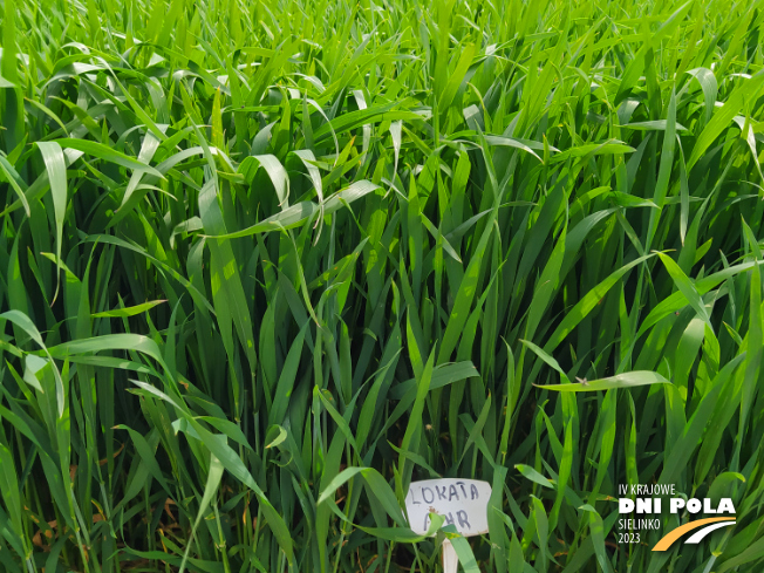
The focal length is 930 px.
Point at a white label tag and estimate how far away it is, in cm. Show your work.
Position in the image: (449, 504)
Edge pixels: (406, 502), (486, 506)
Apparent size = √((486 - 406)² + (506 - 502)²) = 80 px
Physical size ≈ 10.0 cm
Depth = focal length · physical size / apparent size = 930 · 10.0 / 80 = 116.2 cm
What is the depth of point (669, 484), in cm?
109.9
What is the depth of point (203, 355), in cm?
109.7
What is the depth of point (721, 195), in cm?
118.9
